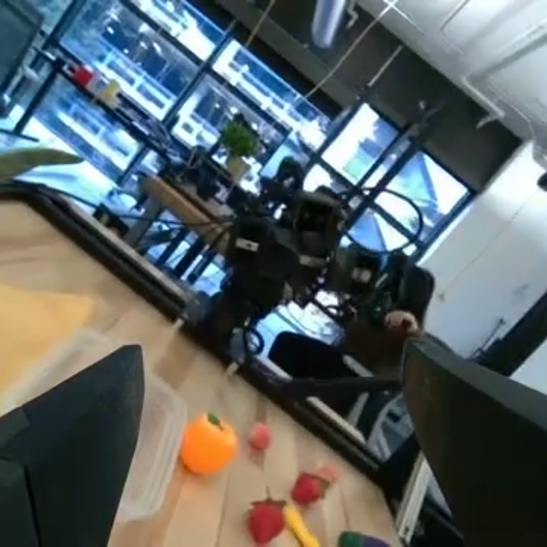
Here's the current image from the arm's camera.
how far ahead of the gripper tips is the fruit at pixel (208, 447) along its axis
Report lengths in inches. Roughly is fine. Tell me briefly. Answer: The fruit at pixel (208, 447) is 11 inches ahead.
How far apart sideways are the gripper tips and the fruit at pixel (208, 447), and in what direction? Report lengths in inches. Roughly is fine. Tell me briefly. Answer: Probably 1 inch to the left.
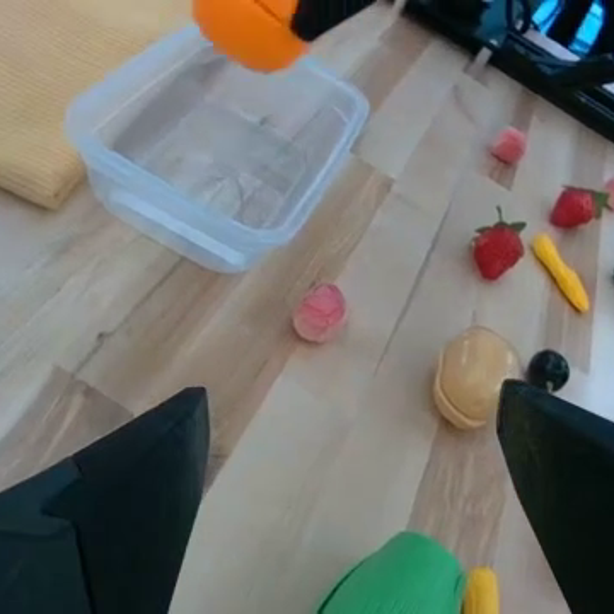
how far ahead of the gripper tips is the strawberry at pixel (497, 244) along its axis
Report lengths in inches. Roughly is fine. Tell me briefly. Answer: The strawberry at pixel (497, 244) is 11 inches ahead.
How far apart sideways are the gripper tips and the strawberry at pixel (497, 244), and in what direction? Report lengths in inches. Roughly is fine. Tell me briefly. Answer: Probably 5 inches to the right.
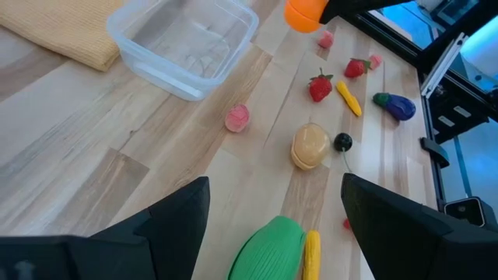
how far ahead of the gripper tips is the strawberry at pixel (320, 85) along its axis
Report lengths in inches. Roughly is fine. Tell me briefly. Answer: The strawberry at pixel (320, 85) is 11 inches ahead.
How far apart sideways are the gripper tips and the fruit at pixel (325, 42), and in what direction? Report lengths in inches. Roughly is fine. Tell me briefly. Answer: Probably 5 inches to the right.
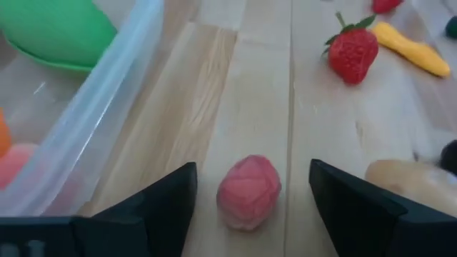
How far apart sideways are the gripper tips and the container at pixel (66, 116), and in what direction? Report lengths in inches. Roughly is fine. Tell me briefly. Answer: Probably 2 inches to the left.
